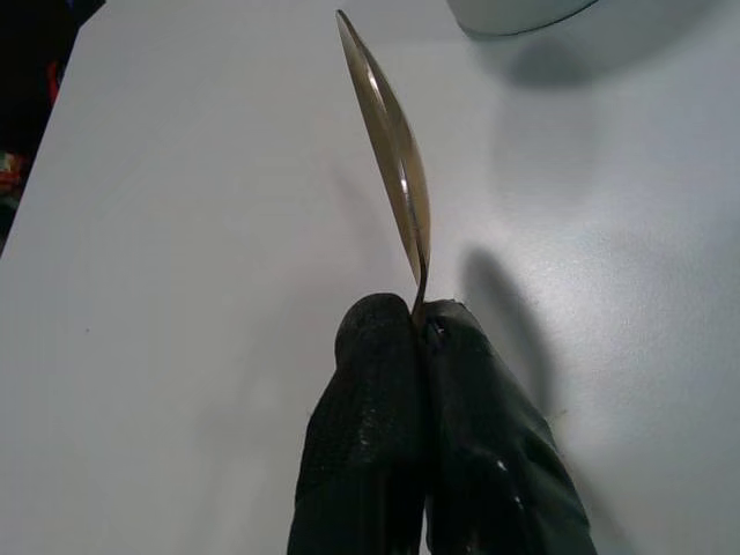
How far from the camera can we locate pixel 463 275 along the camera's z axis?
6.24 inches

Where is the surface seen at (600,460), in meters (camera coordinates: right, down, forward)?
(0.058, 0.047, 0.119)

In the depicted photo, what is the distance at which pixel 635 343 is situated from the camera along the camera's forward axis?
0.408ft

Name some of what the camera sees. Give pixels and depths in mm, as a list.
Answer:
- gold spoon (393, 149): 94 mm

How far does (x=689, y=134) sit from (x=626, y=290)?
0.051m

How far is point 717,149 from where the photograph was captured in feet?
0.430

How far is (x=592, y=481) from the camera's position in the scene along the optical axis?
118 millimetres

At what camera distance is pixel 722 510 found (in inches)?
4.10

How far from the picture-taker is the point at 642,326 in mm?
125

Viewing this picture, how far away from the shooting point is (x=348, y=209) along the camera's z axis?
201mm

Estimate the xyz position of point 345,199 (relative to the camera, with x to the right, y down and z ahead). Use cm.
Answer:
(-1.3, -3.4, 20.4)

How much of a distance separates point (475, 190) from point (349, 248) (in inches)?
2.18

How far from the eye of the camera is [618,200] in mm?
140

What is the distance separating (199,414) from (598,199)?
17.9cm

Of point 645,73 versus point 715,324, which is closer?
point 715,324

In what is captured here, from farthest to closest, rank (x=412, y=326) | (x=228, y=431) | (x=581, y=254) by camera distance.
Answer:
1. (x=228, y=431)
2. (x=581, y=254)
3. (x=412, y=326)

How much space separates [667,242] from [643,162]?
0.027 metres

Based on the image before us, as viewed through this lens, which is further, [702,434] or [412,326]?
[702,434]
